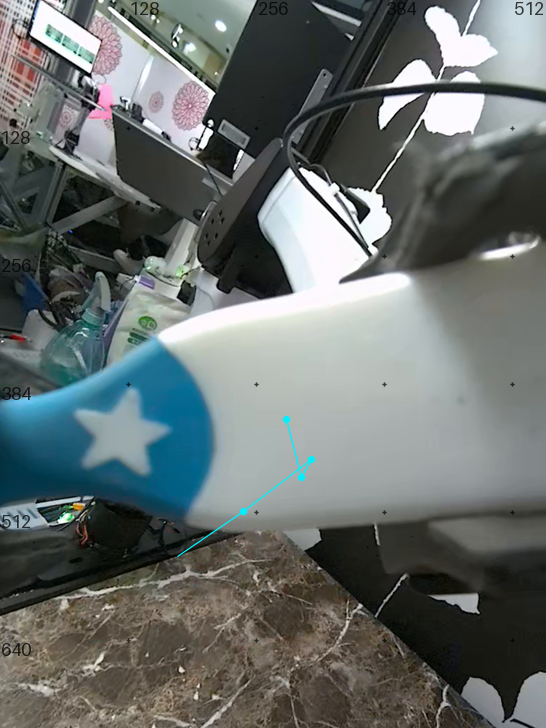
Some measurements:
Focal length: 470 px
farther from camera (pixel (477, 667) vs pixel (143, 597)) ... pixel (477, 667)
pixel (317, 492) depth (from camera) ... 6.4 centimeters
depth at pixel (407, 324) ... 6.4 centimeters
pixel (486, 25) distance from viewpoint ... 69.0 centimeters
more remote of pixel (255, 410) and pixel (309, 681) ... pixel (309, 681)
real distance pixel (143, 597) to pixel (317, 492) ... 53.3 centimeters
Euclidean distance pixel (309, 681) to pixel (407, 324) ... 57.5 centimeters
